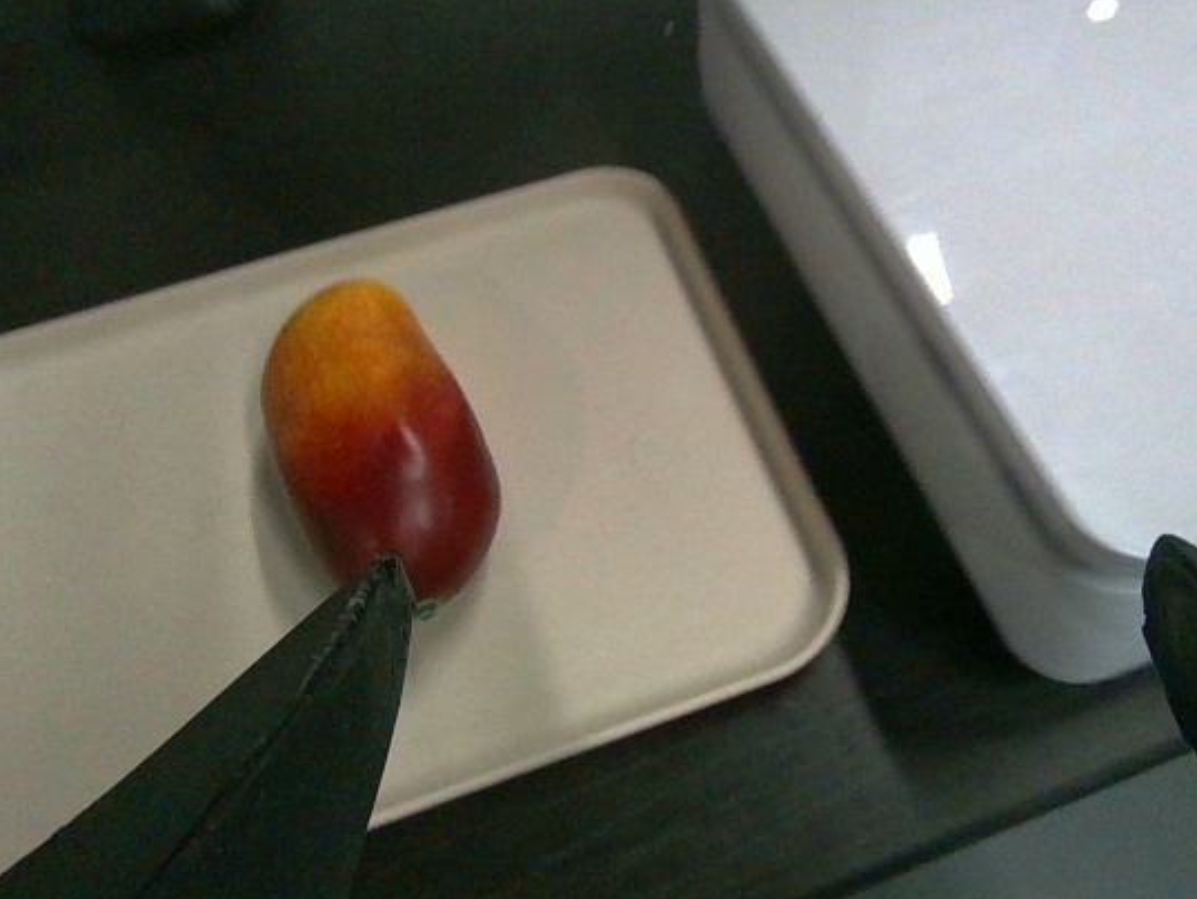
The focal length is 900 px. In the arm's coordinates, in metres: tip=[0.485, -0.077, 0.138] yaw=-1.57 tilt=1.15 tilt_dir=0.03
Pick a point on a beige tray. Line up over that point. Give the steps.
Beige tray: pixel (661, 575)
Spot straight below the gripper: (769, 839)
Gap right in the image ≈ -0.029 m
Gap up in the image ≈ 0.074 m
Image right, in the arm's axes = (cos(yaw), sin(yaw)) = (cos(-1.57), sin(-1.57)) = (0.001, -1.000)
Image up, in the arm's axes = (-sin(yaw), cos(yaw)) = (1.000, 0.001)
Move = gap right × image right + gap up × image up = -0.029 × (0.001, -1.000) + 0.074 × (1.000, 0.001) = (0.074, 0.029) m
Target = tip + move = (0.485, -0.077) + (0.074, 0.029) = (0.559, -0.048) m
Length of the move = √(0.074² + 0.029²) = 0.079 m
Lined up already (within 0.02 m)? 0.079 ≥ 0.02, so no
